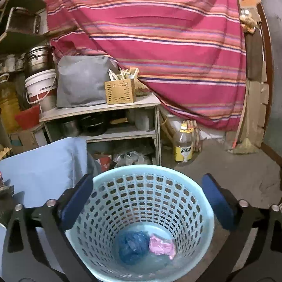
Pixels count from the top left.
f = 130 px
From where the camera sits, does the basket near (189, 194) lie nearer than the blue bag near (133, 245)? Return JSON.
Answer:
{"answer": true}
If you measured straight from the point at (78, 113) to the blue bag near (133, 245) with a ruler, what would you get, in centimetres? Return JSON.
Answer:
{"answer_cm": 68.4}
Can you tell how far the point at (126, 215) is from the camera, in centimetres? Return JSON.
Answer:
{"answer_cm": 34.3}
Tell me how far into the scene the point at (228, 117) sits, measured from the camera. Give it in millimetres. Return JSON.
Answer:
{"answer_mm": 1126}
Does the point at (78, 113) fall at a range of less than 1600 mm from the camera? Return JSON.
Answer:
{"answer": true}
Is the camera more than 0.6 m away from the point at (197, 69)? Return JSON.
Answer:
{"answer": true}
